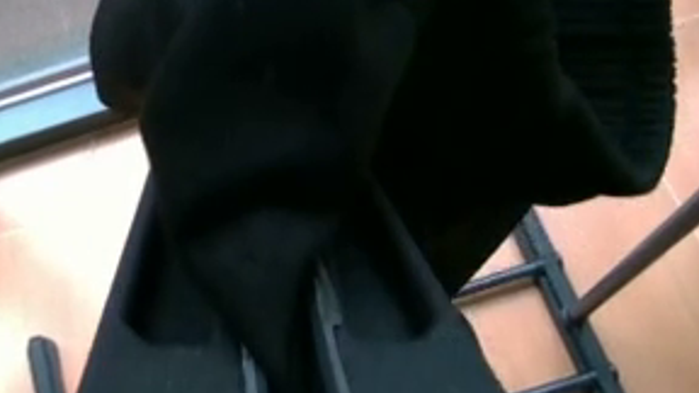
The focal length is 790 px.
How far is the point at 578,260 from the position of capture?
127.8cm

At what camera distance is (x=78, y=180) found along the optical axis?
1.287 m

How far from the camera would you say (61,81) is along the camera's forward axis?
4.201 ft

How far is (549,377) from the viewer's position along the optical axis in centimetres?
121.4

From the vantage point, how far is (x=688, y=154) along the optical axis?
1340 millimetres

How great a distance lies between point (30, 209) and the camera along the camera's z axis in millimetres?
1264

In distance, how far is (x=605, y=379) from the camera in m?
1.183

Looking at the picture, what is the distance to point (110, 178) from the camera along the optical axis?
4.231 ft
